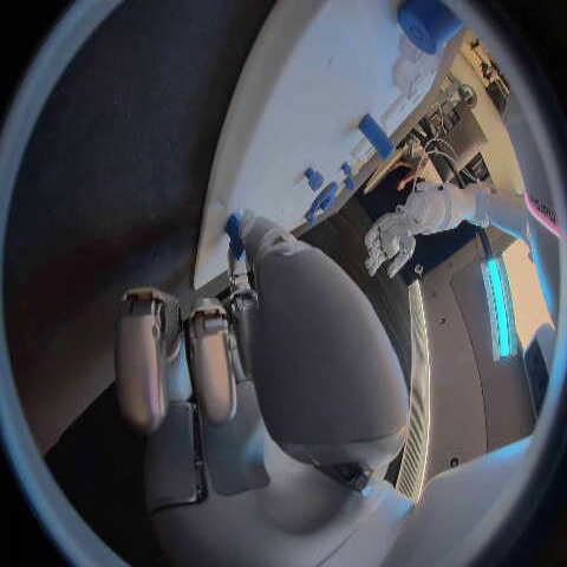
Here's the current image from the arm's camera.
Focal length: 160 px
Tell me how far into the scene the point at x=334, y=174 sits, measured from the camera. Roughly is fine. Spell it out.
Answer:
Twenty-three centimetres.
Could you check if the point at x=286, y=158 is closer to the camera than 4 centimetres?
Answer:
No.
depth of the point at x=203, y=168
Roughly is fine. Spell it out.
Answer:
Eight centimetres.
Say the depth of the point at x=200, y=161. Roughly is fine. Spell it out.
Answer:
Seven centimetres.
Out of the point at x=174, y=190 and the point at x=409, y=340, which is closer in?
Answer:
The point at x=174, y=190.
